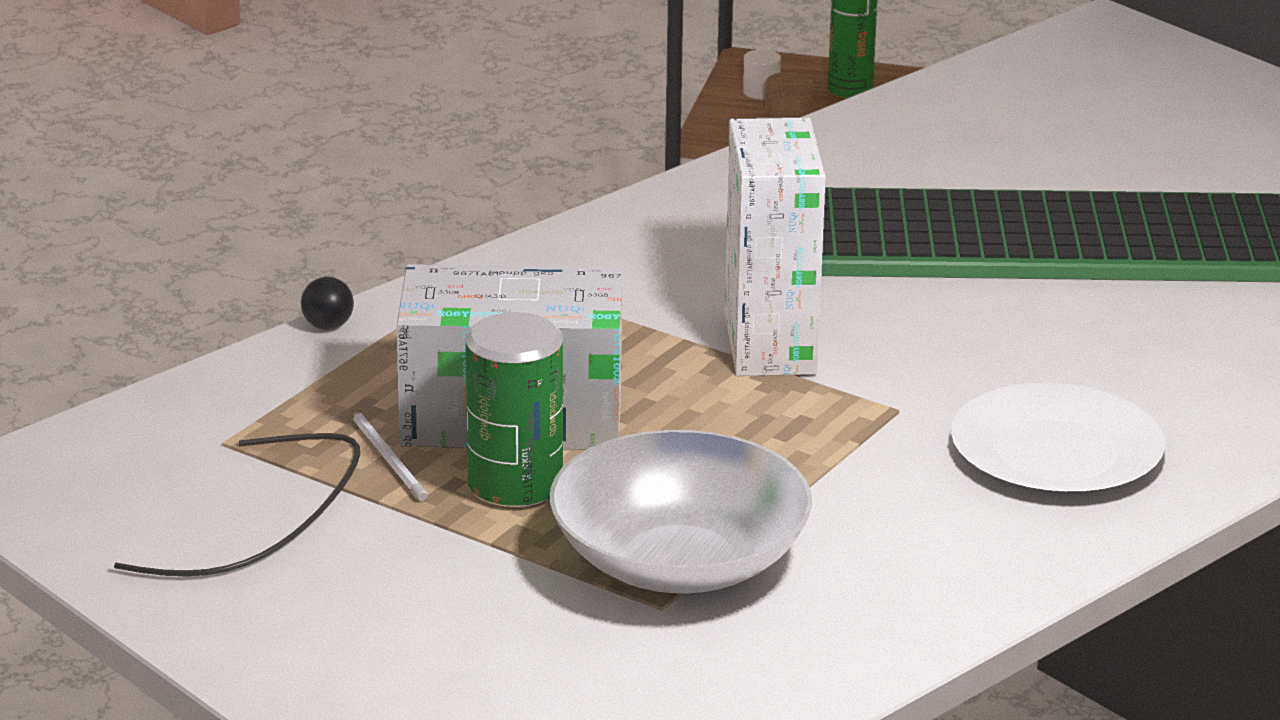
[request] Camera-to-bowl located at 680,508 range? I need it in feet. Round it.
[reply] 8
[request] What's the distance from my viewpoint to the pencil located at 390,457? I need it in feet. Round it.
[reply] 8
[request] Quick one: the spot at pixel 722,82 or the ball located at 327,303, which is farther out from the camera?
[reply] spot at pixel 722,82
[request] Along the viewing direction, how far away is the box located at 774,246? I need it in feet. Round it.
[reply] 8
[request] please estimate depth for the spot at pixel 617,354
I need it in feet. Round it.
[reply] 8
[request] How much farther from the camera is the spot at pixel 836,215 than the spot at pixel 696,709? I need it in feet. Round it.
[reply] 2
[request] I'd like the distance from the camera to the spot at pixel 794,152. I need it in feet. Round it.
[reply] 8
